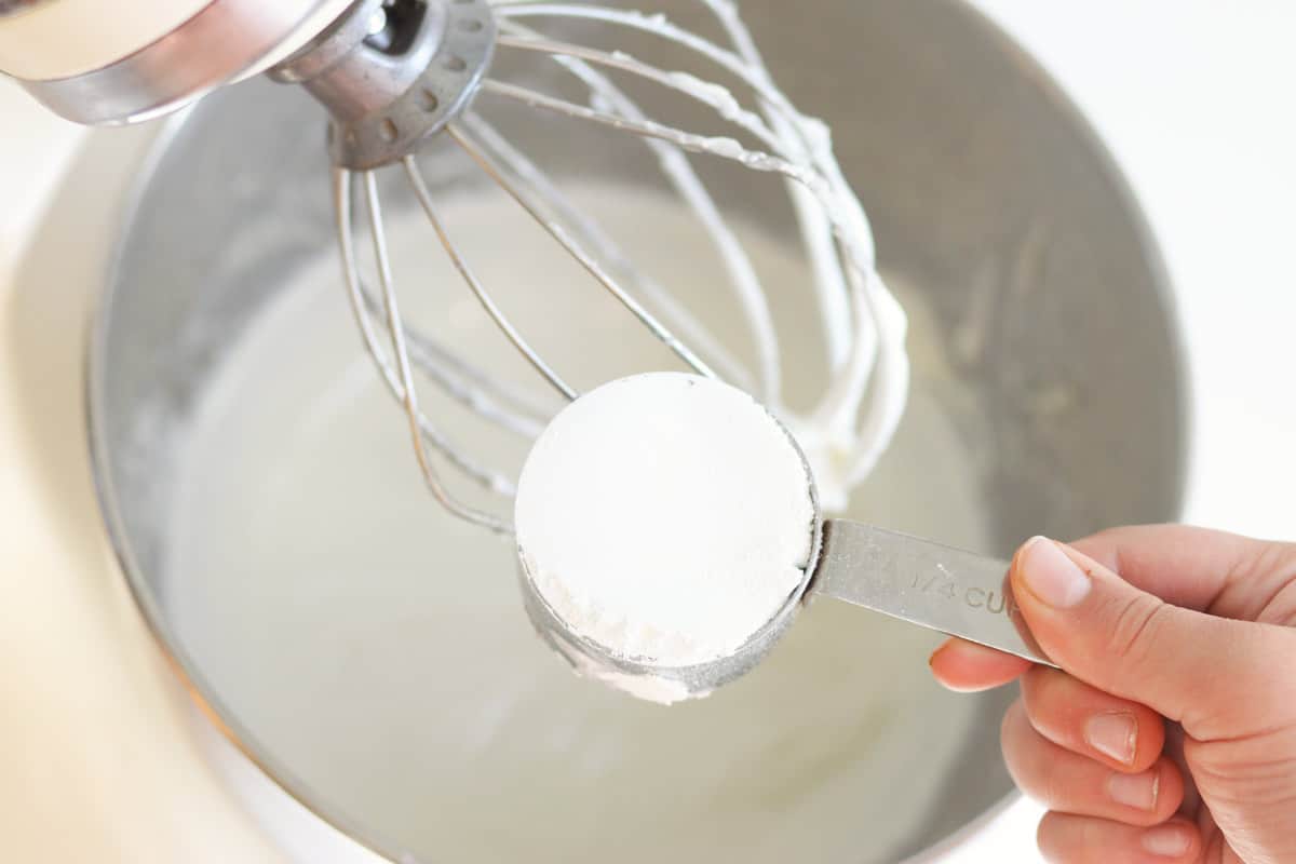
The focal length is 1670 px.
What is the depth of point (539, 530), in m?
0.309
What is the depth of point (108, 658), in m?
0.388
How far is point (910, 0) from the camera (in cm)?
44.8
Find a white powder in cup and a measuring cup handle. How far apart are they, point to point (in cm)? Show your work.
White powder in cup: pixel (665, 517), depth ≈ 30.9 cm
Measuring cup handle: pixel (922, 584), depth ≈ 30.6 cm
Offset across the image ≈ 4.9 cm
Depth offset = 30.9 - 30.6 = 0.3 cm
Total distance = √(offset across the image² + depth offset²) = √(4.9² + 0.3²) = 4.9 cm
